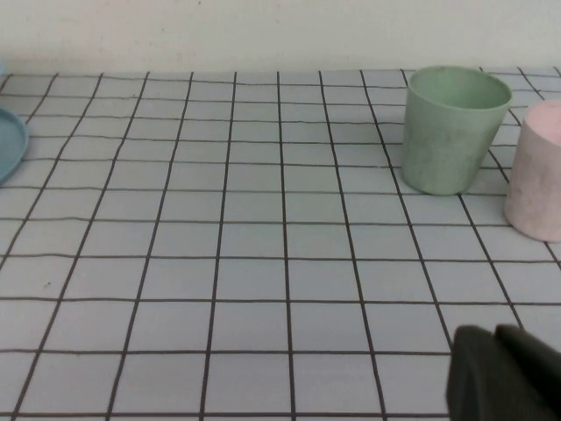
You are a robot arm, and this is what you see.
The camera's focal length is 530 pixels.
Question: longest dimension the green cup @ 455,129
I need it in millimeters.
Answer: 97 mm.

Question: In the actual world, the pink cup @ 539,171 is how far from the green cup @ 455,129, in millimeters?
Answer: 59 mm.

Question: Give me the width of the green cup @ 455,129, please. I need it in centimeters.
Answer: 6.2 cm.

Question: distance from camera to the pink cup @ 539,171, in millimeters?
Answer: 344 mm.

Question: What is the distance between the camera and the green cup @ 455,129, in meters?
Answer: 0.359 m.

